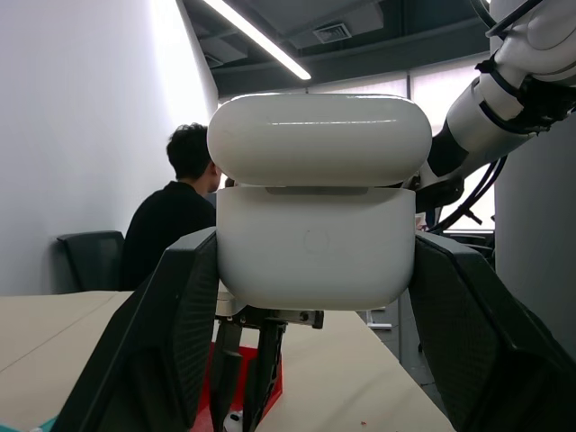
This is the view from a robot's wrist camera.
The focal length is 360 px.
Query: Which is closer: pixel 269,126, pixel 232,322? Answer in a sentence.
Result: Between pixel 269,126 and pixel 232,322, the one that comes first in depth is pixel 269,126.
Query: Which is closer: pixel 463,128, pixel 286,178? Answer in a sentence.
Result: Between pixel 463,128 and pixel 286,178, the one that comes first in depth is pixel 286,178.
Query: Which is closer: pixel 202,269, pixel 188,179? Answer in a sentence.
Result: Between pixel 202,269 and pixel 188,179, the one that comes first in depth is pixel 202,269.
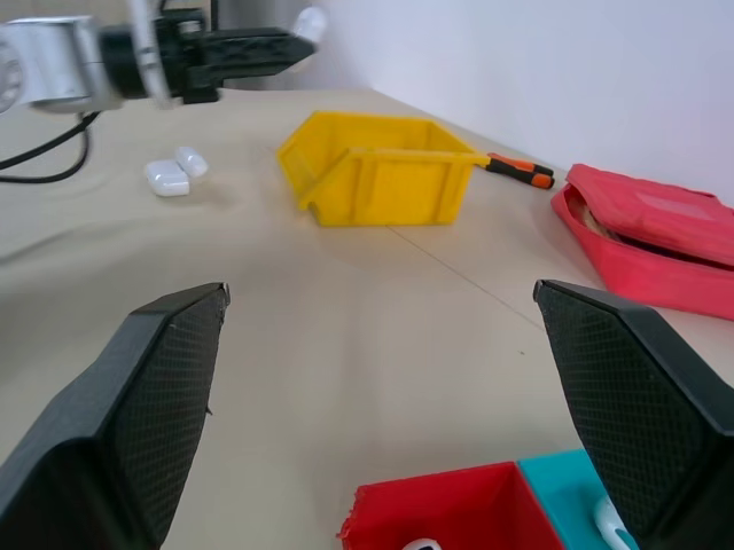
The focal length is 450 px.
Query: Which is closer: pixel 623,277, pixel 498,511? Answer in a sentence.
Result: Between pixel 623,277 and pixel 498,511, the one that comes first in depth is pixel 498,511.
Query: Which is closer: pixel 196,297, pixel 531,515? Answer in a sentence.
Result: Between pixel 196,297 and pixel 531,515, the one that comes first in depth is pixel 196,297.
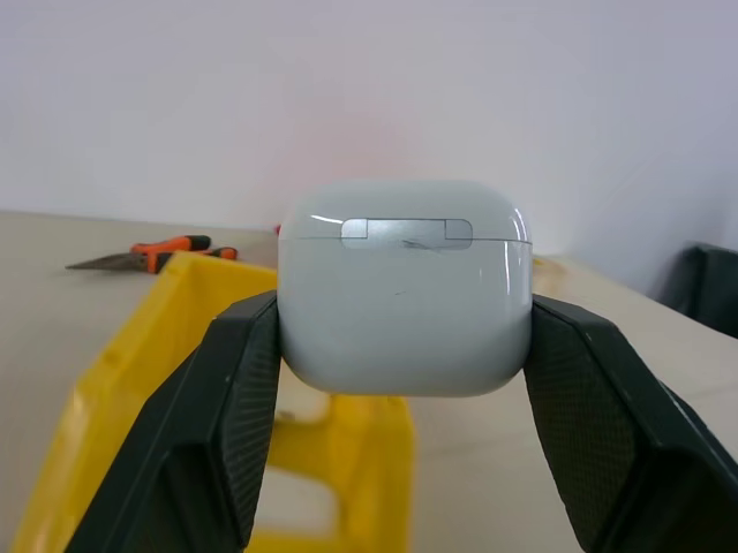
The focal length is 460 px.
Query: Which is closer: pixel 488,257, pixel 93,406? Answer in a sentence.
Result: Between pixel 488,257 and pixel 93,406, the one that comes first in depth is pixel 488,257.
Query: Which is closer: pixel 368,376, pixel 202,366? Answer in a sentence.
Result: Between pixel 368,376 and pixel 202,366, the one that comes first in depth is pixel 202,366.
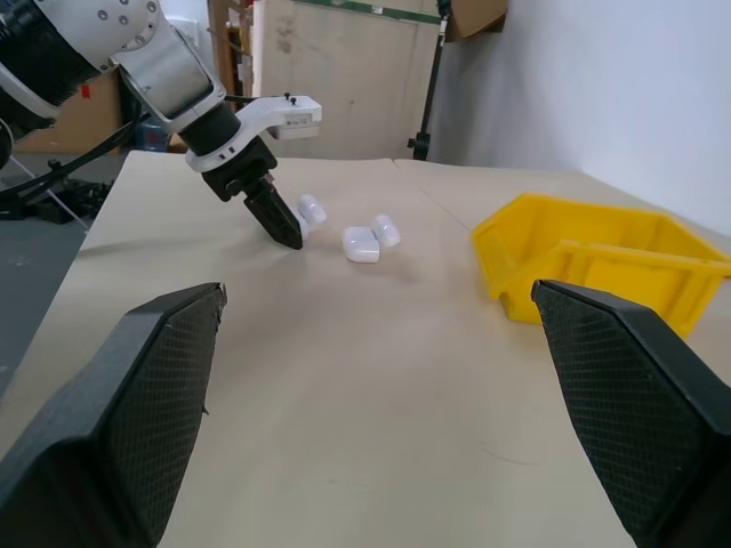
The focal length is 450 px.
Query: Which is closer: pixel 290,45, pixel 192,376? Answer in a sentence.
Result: Between pixel 290,45 and pixel 192,376, the one that comes first in depth is pixel 192,376.
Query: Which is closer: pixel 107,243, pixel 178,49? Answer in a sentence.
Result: Between pixel 107,243 and pixel 178,49, the one that comes first in depth is pixel 178,49.
